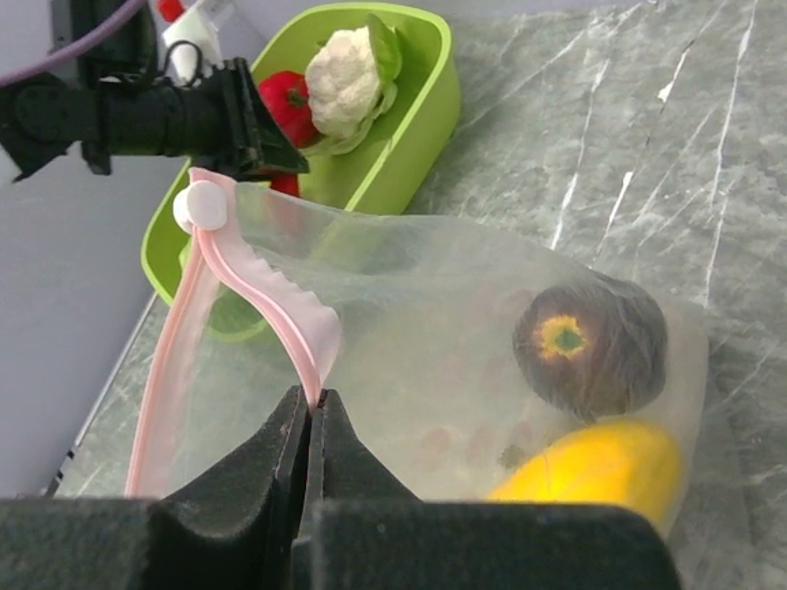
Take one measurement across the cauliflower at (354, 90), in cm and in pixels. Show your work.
Real size ~ 8.6 cm
Edge pixels: (315, 57), (381, 112)
Size in the image = sqrt((381 - 315)**2 + (112 - 57)**2) = 86 px
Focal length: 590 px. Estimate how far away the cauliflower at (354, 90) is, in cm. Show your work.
Depth = focal length * real size / size in the image = 590 * 8.6 / 86 = 59.0 cm
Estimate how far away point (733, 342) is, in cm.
36.1
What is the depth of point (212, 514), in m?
0.073
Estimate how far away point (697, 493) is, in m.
0.342
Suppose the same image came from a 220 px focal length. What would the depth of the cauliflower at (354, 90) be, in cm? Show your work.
Depth = focal length * real size / size in the image = 220 * 8.6 / 86 = 22.0 cm
